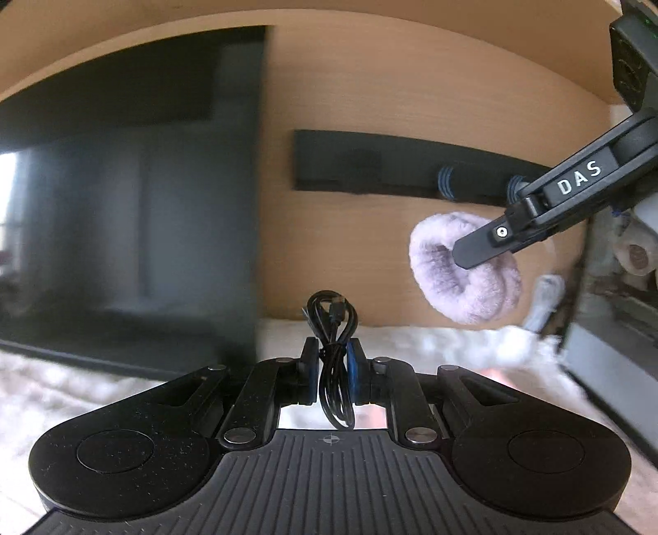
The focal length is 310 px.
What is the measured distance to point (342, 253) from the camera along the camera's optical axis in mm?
461

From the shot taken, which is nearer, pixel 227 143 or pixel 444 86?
pixel 227 143

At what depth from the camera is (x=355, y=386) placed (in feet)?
0.335

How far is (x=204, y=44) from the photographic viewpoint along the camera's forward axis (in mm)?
266

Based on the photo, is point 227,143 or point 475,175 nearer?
point 227,143

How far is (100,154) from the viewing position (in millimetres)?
275

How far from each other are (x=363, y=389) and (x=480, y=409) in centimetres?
4.5

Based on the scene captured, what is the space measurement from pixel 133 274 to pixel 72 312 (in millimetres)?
131

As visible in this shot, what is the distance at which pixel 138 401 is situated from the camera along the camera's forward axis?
0.064 metres

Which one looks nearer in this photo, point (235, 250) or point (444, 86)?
point (235, 250)

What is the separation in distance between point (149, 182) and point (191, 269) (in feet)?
0.368

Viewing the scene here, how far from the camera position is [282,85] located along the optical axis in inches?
15.16

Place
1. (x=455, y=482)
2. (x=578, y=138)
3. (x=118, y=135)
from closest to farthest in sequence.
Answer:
1. (x=455, y=482)
2. (x=118, y=135)
3. (x=578, y=138)

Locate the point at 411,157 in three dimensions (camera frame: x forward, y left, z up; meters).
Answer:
(0.413, -0.116, 0.166)

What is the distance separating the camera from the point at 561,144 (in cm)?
41.8

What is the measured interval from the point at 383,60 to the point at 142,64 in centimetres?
33.9

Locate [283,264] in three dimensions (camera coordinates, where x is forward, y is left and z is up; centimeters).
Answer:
(45.6, 7.1, 1.1)

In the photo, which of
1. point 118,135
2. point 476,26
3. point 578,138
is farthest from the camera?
point 578,138

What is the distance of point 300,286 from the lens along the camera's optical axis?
18.39 inches

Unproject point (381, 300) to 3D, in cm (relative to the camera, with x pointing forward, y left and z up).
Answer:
(48.6, -8.1, -4.6)

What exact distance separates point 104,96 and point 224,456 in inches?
16.74

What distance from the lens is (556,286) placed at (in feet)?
1.476

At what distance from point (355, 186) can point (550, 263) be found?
405mm
